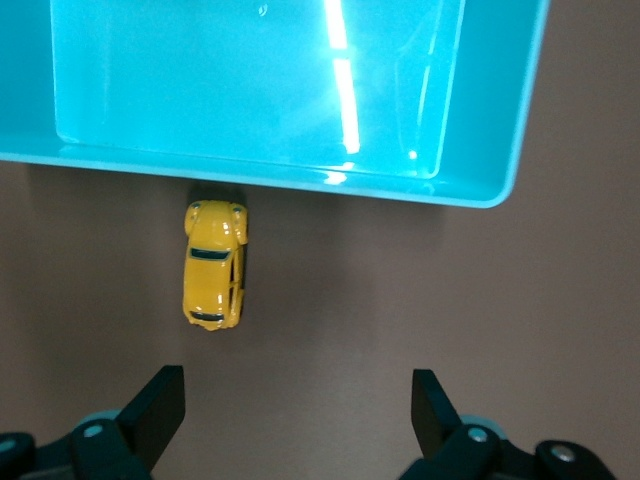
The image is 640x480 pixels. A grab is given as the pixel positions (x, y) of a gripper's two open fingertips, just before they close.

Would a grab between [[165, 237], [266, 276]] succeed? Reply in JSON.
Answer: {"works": true}

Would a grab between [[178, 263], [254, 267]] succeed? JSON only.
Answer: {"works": true}

